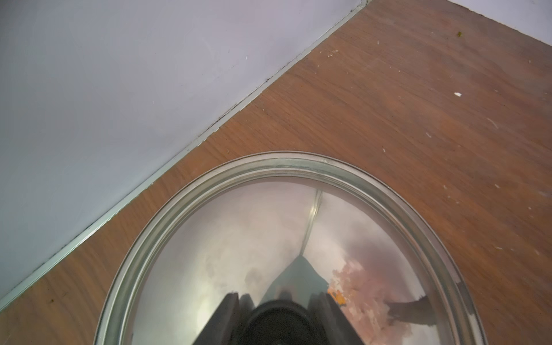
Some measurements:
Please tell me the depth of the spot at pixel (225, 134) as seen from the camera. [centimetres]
~23.6 centimeters

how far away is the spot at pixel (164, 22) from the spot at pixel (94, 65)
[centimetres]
~6.4 centimeters

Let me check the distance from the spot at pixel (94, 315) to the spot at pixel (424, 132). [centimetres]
~37.6 centimeters

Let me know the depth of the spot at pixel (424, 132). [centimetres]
~22.2 centimeters

